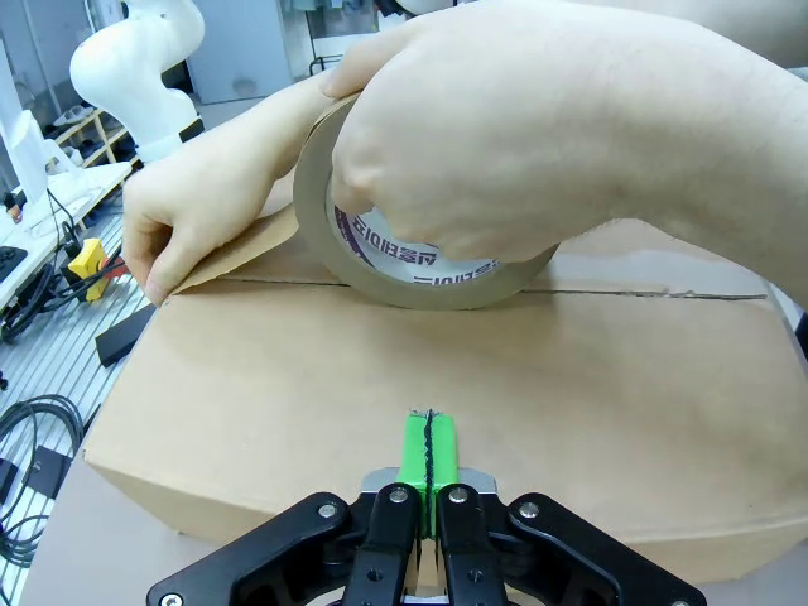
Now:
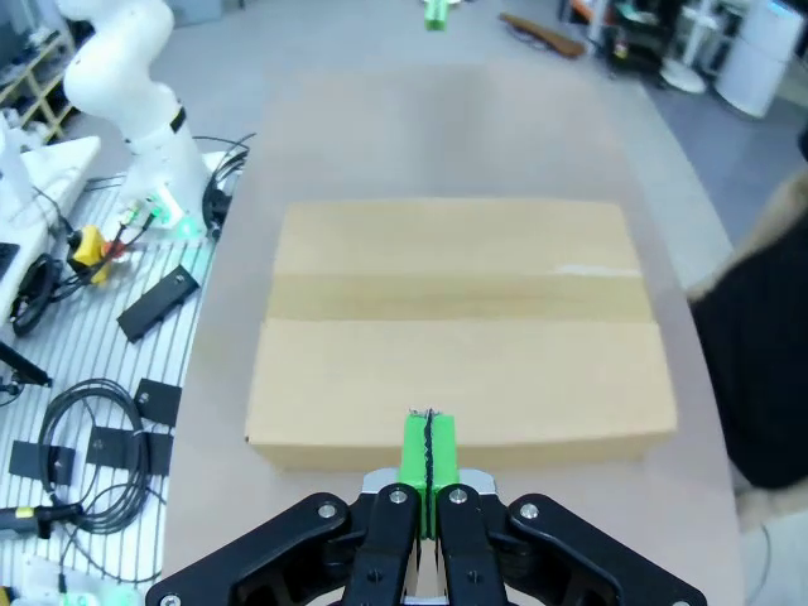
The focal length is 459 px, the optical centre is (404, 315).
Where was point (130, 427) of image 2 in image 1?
[72, 454]
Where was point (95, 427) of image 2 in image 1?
[40, 446]
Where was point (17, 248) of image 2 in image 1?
[24, 253]
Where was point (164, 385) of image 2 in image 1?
hidden
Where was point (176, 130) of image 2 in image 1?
[185, 140]
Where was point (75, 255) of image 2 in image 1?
[69, 264]
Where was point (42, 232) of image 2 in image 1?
[51, 243]
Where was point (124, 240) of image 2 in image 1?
[123, 257]
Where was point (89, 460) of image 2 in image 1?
[26, 481]
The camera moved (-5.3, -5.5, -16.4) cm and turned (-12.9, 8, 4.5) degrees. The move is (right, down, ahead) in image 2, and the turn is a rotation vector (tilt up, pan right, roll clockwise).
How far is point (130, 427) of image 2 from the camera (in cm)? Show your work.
Same point in image 1: (72, 454)
Lens distortion: too large to triangulate
Depth by eye ≈ 58.6 cm
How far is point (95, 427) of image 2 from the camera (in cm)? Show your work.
Same point in image 1: (40, 446)
Lens distortion: too large to triangulate
Depth by eye ≈ 56.7 cm
